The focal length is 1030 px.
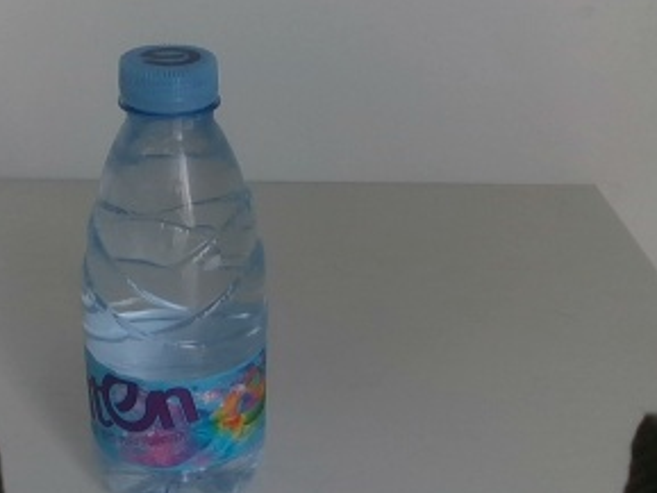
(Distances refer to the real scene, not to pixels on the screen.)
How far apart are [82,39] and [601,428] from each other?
1.218 ft

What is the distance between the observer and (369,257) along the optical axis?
572 mm

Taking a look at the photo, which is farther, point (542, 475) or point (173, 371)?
point (542, 475)

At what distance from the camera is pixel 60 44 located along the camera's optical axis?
2.009 feet

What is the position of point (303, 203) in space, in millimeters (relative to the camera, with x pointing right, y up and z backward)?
(-15, 27, -633)

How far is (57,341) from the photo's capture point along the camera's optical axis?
18.91 inches

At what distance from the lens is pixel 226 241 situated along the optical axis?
0.34 meters

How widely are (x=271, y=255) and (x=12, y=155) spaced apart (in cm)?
19.8

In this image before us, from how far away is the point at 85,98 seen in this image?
0.63 m

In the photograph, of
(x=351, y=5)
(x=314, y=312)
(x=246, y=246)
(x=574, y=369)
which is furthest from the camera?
(x=351, y=5)

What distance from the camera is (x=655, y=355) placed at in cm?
49.7

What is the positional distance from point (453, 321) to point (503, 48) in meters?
0.20

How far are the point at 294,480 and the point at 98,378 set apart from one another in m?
0.09

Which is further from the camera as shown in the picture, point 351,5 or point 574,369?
point 351,5

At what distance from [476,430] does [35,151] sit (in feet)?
1.16

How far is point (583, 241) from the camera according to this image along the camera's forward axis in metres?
0.60

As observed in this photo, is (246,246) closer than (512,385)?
Yes

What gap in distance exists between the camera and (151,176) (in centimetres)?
32.8

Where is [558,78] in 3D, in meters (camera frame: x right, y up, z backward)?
(0.141, 0.104, -0.641)

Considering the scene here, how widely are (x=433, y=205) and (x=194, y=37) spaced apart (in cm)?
17.9

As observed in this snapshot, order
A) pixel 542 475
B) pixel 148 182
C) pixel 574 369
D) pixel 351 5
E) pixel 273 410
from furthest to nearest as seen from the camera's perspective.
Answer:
pixel 351 5, pixel 574 369, pixel 273 410, pixel 542 475, pixel 148 182

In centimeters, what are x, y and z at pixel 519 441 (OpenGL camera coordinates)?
(7.8, -8.0, -43.1)

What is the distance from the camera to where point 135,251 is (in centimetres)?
33.2
